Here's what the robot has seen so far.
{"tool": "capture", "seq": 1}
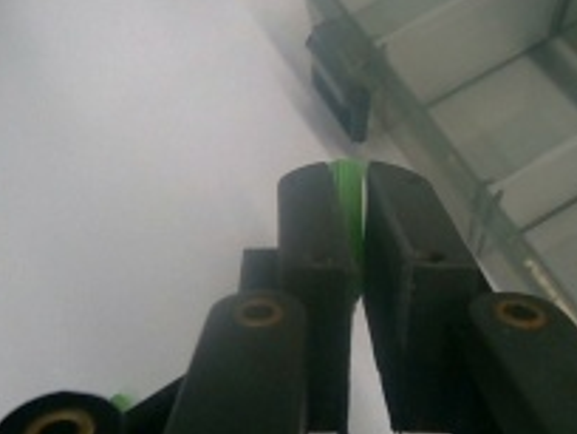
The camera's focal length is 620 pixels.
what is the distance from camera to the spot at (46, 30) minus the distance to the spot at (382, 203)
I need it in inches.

5.8

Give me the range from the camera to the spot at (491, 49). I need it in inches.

7.1

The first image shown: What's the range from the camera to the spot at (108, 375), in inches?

7.0

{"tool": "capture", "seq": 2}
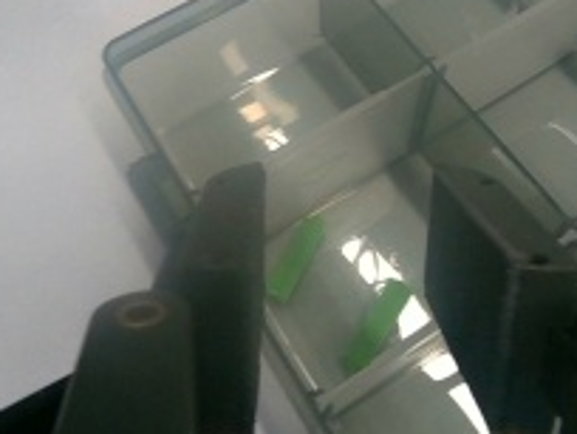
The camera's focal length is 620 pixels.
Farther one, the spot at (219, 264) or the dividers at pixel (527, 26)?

dividers at pixel (527, 26)

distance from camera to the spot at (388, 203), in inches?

6.8

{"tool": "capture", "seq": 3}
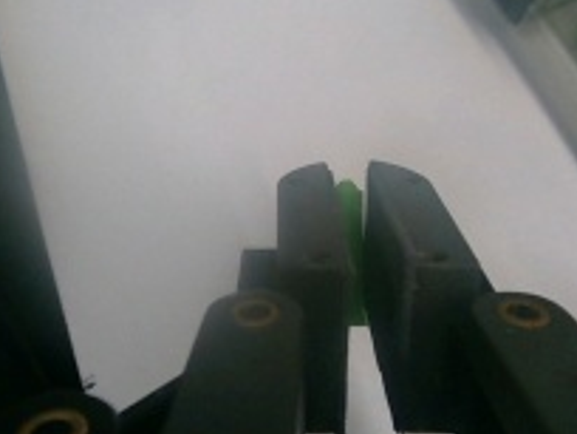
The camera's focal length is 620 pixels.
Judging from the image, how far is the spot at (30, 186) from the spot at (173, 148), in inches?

1.7

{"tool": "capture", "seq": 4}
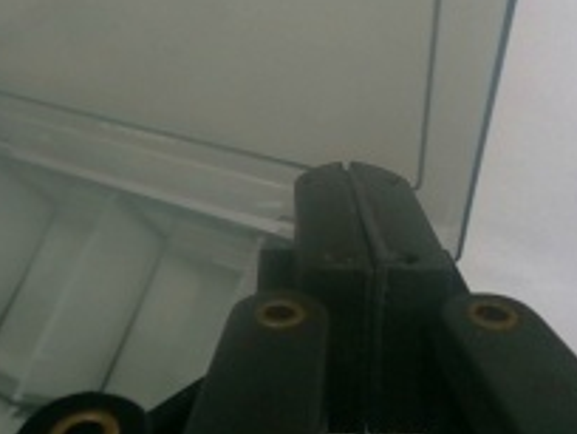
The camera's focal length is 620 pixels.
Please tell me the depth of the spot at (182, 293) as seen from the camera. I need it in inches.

8.3

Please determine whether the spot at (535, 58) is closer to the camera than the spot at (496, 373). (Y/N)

N.

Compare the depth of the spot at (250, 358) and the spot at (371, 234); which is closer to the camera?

spot at (250, 358)

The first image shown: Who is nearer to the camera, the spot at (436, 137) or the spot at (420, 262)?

spot at (420, 262)

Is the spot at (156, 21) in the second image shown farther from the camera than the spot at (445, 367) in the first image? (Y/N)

Y.

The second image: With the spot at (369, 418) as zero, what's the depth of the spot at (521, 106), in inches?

1.1

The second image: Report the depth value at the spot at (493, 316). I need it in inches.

3.1

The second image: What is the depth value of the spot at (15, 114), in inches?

7.6

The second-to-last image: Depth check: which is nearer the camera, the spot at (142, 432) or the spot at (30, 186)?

spot at (142, 432)

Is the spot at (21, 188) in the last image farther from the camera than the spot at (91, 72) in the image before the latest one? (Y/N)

Y.

